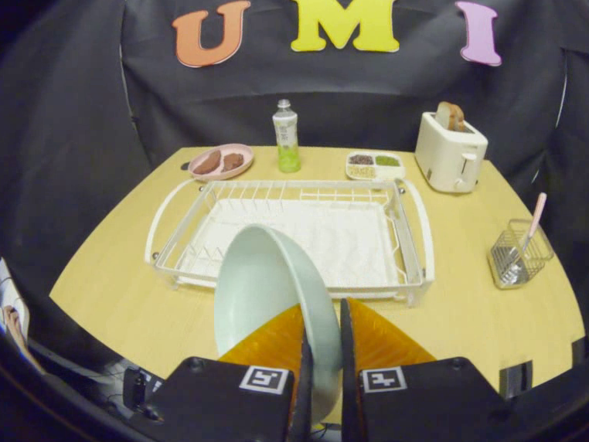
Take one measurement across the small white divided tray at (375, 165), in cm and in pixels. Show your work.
True size ≈ 17.1 cm
Opposite edges: (345, 165), (402, 165)
Size in the image = 402 - 345 = 57 px
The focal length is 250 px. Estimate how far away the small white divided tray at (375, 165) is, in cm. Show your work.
Distance = focal length * true size / size in the image = 250 * 17.1 / 57 = 75.0 cm
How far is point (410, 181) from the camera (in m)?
0.67
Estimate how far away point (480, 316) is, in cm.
32.5
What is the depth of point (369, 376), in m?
0.06
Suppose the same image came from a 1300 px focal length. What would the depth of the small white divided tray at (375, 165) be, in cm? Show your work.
Distance = focal length * true size / size in the image = 1300 * 17.1 / 57 = 390.0 cm
